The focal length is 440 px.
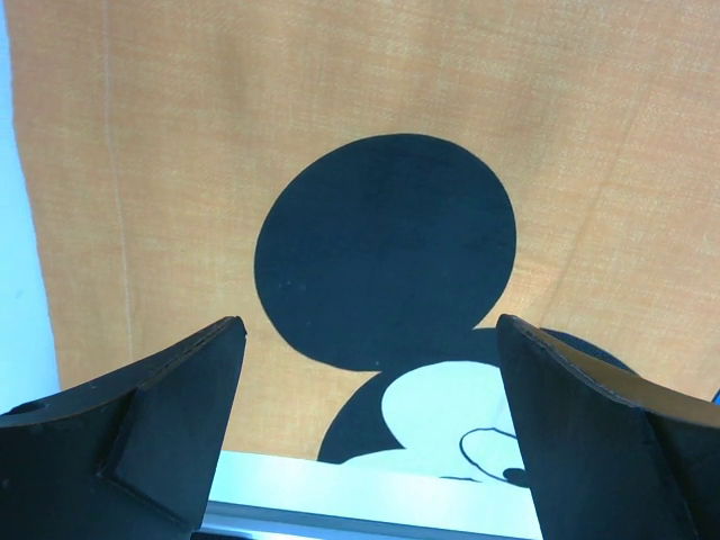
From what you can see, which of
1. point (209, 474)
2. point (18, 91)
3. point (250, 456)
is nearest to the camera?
point (209, 474)

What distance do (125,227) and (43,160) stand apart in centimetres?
4.8

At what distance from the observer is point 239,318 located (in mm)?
148

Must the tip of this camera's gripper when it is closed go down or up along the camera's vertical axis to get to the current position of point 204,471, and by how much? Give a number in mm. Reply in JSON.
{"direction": "down", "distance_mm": 34}

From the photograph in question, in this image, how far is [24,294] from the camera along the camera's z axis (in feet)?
0.826

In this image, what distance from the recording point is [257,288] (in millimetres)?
249

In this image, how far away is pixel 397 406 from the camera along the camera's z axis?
11.34 inches

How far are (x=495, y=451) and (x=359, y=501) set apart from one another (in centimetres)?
11.0

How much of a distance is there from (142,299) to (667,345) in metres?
0.312

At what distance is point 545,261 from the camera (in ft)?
0.782

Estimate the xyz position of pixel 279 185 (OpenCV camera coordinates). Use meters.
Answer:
(-0.044, -0.043, 0.222)

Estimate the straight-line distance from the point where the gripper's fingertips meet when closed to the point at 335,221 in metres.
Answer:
0.095

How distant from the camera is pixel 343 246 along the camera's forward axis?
23.7cm

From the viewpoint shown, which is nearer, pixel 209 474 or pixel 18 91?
pixel 209 474

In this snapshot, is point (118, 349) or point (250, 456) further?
point (250, 456)

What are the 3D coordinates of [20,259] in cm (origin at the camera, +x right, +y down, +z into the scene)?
(-19.3, -0.6, 24.2)

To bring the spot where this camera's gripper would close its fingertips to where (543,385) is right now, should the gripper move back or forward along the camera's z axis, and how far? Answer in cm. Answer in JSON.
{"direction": "back", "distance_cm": 4.1}

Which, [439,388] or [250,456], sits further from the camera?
[250,456]

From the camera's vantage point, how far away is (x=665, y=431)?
6.3 cm

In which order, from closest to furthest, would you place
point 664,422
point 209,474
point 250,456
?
point 664,422
point 209,474
point 250,456

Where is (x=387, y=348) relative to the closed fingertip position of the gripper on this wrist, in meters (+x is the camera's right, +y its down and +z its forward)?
(0.012, 0.028, 0.118)

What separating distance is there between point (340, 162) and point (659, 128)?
155mm

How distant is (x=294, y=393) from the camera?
28.3 centimetres

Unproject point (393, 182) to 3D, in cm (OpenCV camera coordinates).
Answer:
(1.4, -4.4, 22.1)

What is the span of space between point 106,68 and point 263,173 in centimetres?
8.3

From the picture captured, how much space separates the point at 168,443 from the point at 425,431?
0.758ft

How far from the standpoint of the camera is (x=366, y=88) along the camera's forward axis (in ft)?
0.662
